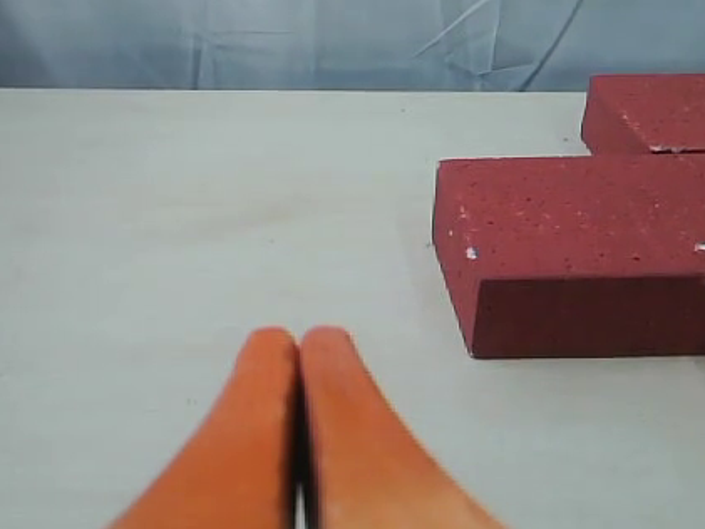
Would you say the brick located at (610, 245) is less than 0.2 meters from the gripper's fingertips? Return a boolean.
false
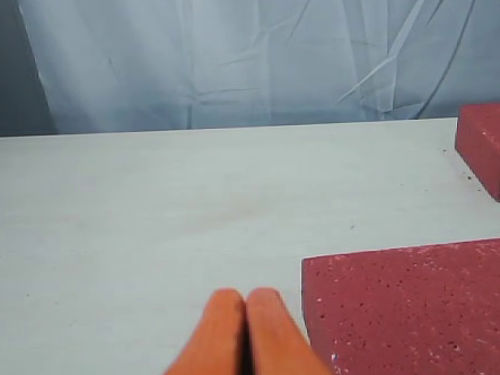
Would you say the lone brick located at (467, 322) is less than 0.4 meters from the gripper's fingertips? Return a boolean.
true
